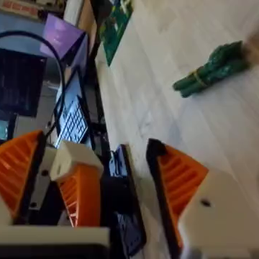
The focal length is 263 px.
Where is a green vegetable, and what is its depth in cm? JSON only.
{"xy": [214, 66], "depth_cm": 28.4}
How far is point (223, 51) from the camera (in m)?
0.269
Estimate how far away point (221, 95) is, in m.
0.300
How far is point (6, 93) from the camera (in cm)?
198.3
